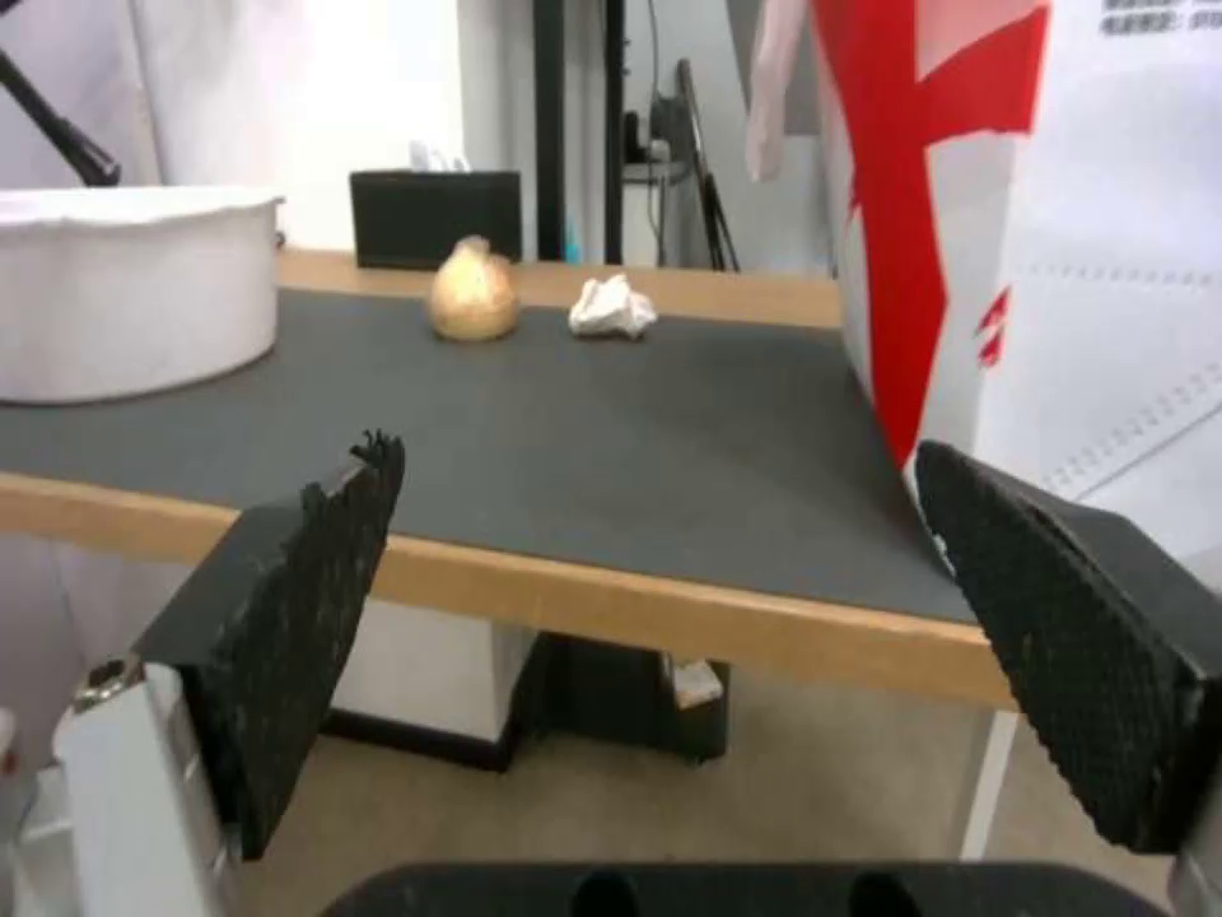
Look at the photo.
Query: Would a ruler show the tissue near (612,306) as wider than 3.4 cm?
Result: yes
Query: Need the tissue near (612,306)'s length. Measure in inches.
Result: 2.9 in
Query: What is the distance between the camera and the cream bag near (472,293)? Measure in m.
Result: 0.537 m
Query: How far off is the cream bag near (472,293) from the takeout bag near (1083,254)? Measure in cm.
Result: 43.5 cm
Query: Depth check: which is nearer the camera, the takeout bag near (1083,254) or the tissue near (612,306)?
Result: the takeout bag
